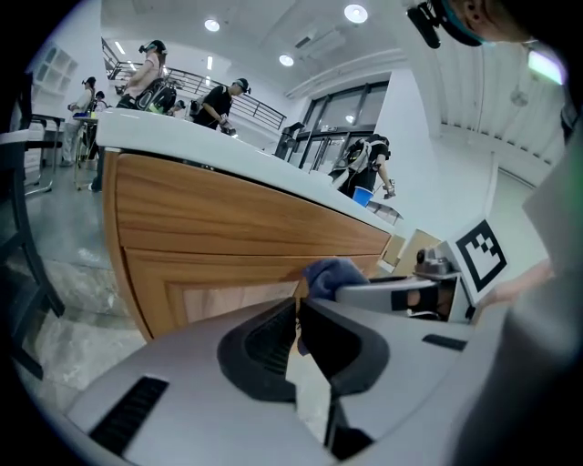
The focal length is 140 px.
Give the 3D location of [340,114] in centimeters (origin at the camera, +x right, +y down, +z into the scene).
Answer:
(139.6, -354.0, 323.2)

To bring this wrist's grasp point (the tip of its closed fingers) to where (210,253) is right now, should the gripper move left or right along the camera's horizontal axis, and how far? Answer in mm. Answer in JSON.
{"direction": "left", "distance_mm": 83}

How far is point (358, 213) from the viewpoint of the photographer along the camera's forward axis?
22.1 centimetres

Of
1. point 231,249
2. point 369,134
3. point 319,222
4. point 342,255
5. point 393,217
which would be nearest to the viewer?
point 231,249

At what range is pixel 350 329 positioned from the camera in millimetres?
57

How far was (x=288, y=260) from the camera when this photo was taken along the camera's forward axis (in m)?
0.173

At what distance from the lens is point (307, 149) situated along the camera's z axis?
411.4 centimetres

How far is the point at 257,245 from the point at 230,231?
0.105 feet

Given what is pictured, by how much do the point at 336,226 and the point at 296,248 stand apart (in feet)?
0.234

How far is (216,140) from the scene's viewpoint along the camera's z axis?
0.078 meters

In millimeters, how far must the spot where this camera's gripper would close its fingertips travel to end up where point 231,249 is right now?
77

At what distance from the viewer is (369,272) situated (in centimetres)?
42.7

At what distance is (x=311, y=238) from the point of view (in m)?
0.178

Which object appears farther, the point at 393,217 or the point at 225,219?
the point at 393,217

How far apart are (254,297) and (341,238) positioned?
0.161 metres

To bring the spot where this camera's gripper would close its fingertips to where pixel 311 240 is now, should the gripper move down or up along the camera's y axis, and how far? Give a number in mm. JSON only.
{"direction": "up", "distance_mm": 43}

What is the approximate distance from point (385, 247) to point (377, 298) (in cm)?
37.1

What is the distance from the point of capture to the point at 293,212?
0.471ft

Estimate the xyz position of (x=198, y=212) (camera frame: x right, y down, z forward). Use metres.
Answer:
(-0.073, -0.016, 0.093)

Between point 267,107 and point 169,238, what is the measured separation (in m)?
6.405

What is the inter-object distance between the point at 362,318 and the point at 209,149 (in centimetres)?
14.3

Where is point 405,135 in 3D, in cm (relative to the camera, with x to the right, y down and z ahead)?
(205.3, -178.8, 177.3)

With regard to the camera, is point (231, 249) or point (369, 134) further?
point (369, 134)

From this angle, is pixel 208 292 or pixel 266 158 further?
pixel 208 292

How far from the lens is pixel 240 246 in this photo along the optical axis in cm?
12.7

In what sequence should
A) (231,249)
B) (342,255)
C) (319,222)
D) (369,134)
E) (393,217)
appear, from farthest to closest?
1. (369,134)
2. (393,217)
3. (342,255)
4. (319,222)
5. (231,249)

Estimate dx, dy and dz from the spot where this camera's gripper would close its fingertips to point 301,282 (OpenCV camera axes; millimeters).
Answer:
(6, 29, 110)
